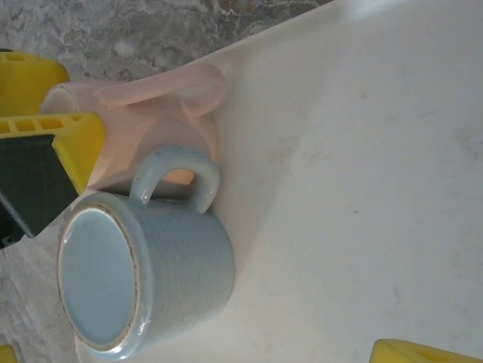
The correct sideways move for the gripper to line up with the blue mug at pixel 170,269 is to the left.
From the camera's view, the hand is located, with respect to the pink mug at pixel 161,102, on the right.
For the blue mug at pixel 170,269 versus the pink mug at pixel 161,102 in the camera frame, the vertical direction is down.
